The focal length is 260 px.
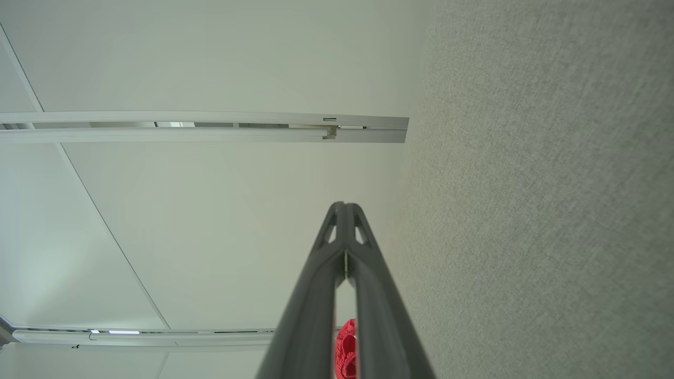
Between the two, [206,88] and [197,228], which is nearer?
[206,88]

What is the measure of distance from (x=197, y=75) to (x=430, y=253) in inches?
24.11

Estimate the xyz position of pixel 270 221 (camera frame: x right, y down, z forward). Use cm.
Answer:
(-20.5, 10.5, 79.8)

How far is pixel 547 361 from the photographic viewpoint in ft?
0.476

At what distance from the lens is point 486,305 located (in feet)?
0.649

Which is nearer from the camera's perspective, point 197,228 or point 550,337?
point 550,337

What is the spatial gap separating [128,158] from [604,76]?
2.736 ft

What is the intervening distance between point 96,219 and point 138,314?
1.511 feet

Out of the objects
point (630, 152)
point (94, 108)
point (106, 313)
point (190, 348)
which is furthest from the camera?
point (190, 348)

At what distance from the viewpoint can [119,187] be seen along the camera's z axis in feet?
2.226

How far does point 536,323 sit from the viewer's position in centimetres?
15.4

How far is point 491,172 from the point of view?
0.193 m

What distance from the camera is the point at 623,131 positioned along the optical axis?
10.6cm

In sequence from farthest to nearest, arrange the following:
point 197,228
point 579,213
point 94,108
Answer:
point 197,228, point 94,108, point 579,213

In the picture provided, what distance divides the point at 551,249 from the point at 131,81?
0.781 metres

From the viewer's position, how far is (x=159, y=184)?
68.5 centimetres

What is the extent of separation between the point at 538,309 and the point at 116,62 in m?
0.809

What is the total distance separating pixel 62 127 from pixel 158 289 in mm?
596

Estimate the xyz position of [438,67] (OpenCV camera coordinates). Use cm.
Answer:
(11.3, -13.4, 28.8)

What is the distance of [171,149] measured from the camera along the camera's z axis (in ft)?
2.108

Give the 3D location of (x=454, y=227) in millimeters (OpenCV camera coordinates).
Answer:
(109, 37, 243)

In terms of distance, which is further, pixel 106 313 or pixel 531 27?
pixel 106 313

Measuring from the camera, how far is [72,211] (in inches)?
27.80
